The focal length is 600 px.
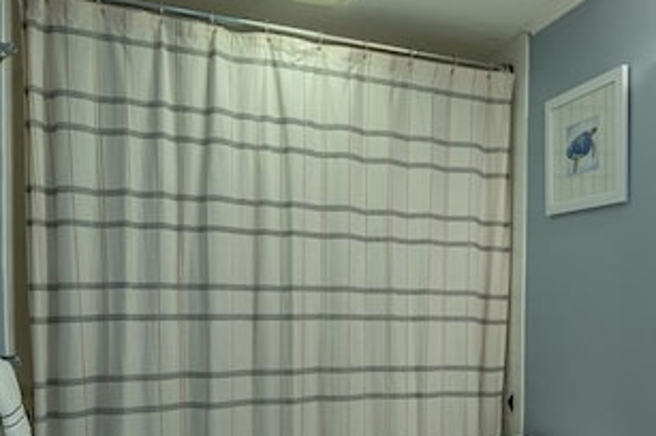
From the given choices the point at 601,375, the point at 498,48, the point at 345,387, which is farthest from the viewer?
the point at 498,48

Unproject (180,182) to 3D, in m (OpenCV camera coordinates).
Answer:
(-0.40, -0.09, 1.81)

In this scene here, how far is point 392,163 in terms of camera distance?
197 centimetres

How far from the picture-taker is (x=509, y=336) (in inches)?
79.2

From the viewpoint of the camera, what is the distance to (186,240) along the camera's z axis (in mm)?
1795

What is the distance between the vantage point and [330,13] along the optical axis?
2.04 m

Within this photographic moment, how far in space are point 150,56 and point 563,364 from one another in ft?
4.85

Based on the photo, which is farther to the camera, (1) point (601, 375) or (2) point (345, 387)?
(2) point (345, 387)

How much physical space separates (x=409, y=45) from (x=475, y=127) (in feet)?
1.30

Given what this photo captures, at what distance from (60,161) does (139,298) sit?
16.0 inches

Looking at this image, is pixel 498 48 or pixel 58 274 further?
pixel 498 48

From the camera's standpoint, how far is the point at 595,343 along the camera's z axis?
5.18 feet

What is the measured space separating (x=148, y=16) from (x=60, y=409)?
108 centimetres

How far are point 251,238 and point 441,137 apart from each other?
28.0 inches

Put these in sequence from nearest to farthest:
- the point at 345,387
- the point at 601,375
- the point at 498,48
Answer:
the point at 601,375 < the point at 345,387 < the point at 498,48

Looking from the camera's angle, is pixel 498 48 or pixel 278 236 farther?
pixel 498 48

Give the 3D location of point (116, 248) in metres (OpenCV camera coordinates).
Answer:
(-0.56, 0.09, 1.74)

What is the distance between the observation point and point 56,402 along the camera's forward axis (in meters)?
1.66

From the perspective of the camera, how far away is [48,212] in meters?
1.71

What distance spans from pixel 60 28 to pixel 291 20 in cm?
68

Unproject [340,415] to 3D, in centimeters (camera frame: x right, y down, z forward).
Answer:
(5, 62, 183)

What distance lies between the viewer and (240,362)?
177cm

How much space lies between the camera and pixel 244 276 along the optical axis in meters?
1.81
